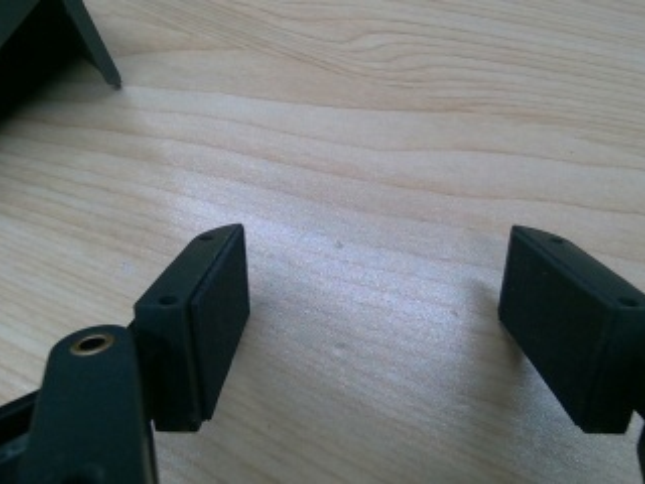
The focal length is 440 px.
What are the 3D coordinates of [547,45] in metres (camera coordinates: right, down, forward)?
(0.079, -0.069, 0.150)

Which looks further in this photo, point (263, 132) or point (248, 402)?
point (263, 132)

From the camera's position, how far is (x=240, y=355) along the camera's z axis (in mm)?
101

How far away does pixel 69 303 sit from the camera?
4.27 inches

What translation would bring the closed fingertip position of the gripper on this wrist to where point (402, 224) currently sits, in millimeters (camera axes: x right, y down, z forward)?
(8, -11, 4)

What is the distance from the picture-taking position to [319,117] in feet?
0.445

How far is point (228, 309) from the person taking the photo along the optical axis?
3.15 inches

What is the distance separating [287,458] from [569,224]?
9.2 centimetres

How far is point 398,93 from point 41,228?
0.363ft

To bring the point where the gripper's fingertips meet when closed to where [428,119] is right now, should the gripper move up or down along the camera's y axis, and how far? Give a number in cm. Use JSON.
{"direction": "up", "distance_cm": 4.4}

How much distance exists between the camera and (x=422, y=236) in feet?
0.374

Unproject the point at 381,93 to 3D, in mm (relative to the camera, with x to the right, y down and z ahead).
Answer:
(19, -48, 140)

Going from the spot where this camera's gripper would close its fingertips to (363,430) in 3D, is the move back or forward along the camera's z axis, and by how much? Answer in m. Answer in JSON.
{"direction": "back", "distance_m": 0.020}

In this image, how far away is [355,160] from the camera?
0.416 ft

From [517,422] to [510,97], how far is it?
0.099 metres

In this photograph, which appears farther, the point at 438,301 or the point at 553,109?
the point at 553,109

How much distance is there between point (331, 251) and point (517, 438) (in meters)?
0.059

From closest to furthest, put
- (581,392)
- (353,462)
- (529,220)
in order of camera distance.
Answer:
1. (581,392)
2. (353,462)
3. (529,220)

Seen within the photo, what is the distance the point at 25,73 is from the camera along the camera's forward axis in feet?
0.489

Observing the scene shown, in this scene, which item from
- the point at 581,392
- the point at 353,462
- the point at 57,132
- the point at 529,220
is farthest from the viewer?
the point at 57,132

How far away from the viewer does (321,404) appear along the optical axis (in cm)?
9.5

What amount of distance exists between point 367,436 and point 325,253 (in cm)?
4.4

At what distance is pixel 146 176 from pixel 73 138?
29 mm

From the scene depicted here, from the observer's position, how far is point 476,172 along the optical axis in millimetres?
124

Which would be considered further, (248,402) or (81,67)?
(81,67)

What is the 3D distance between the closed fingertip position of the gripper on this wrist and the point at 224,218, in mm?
42

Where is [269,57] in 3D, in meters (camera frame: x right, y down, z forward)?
(-0.018, -0.063, 0.150)
